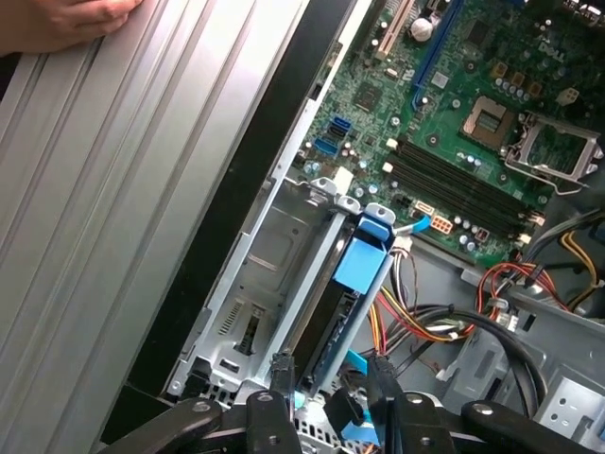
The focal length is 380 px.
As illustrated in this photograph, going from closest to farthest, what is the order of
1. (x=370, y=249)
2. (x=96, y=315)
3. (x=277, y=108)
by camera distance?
1. (x=277, y=108)
2. (x=370, y=249)
3. (x=96, y=315)

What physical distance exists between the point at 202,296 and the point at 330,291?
0.07 meters

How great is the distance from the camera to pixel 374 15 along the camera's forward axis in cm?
32.9

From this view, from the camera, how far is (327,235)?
0.21 meters

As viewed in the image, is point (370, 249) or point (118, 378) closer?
point (370, 249)

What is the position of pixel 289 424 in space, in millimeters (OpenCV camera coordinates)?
(-3, 49, 95)

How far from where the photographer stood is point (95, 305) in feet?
1.18

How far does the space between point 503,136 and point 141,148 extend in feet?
1.11

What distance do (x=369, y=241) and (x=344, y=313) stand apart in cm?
4.3

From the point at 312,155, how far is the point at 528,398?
0.25 m

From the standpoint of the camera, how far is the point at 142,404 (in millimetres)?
191

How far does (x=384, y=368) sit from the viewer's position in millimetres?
137

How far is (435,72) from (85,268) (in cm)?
37.7

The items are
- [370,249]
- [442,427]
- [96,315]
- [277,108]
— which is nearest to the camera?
[442,427]

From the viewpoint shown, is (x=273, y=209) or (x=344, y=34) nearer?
(x=344, y=34)

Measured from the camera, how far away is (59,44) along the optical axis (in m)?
0.32

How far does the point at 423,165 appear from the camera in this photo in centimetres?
33.7

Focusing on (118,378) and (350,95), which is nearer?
(350,95)

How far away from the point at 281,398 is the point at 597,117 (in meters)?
0.39

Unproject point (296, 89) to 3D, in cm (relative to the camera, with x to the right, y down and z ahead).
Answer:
(-0.3, -7.0, 18.4)

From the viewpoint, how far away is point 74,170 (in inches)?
13.88

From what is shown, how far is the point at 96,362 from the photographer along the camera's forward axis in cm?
36.5

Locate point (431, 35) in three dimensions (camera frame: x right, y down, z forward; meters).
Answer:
(0.117, -0.177, 0.335)
